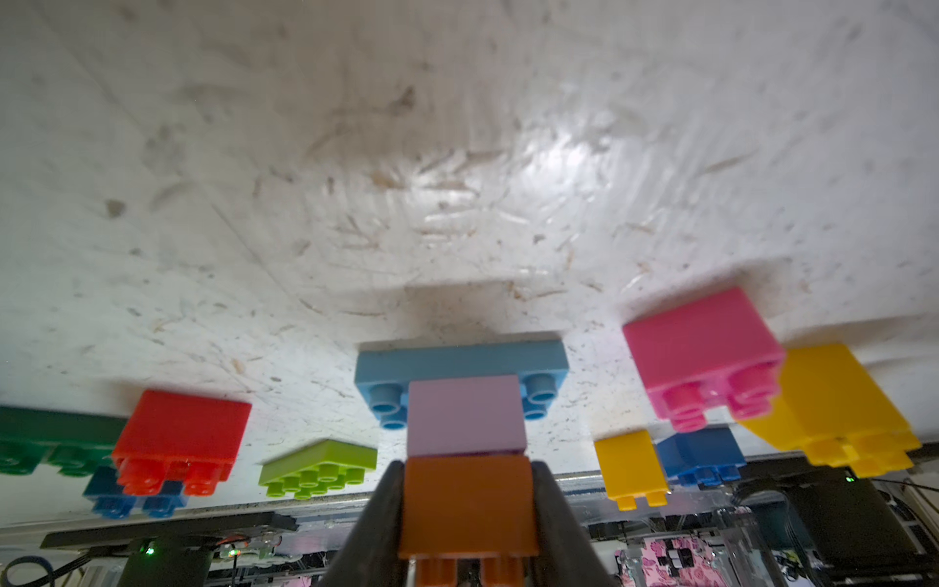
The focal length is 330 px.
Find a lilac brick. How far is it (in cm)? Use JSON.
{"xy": [467, 417], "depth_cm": 8.6}
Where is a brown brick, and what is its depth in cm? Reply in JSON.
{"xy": [467, 503], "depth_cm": 7.4}
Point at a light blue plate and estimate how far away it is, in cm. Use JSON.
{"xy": [460, 358], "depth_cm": 9.6}
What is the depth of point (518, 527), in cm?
7.2
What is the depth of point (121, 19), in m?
0.037
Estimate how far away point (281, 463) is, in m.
0.175
